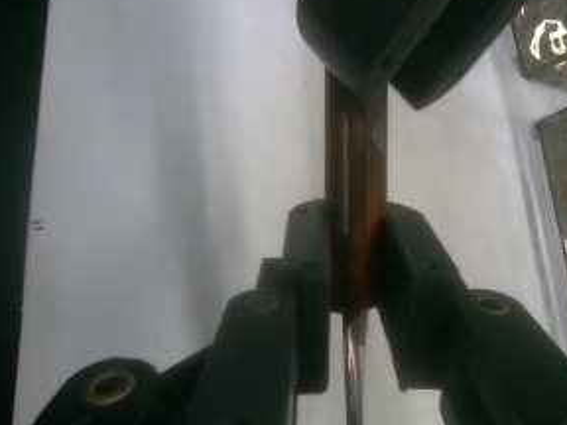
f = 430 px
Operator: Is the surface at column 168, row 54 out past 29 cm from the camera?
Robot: No.
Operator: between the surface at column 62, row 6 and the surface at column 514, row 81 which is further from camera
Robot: Between the surface at column 62, row 6 and the surface at column 514, row 81, the one lying at greater depth is the surface at column 514, row 81.
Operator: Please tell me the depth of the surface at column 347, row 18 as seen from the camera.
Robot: The photo places the surface at column 347, row 18 at a depth of 6.2 cm.
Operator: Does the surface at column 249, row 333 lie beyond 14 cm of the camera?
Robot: No.
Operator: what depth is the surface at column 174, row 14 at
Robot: The camera is separated from the surface at column 174, row 14 by 15.1 cm.
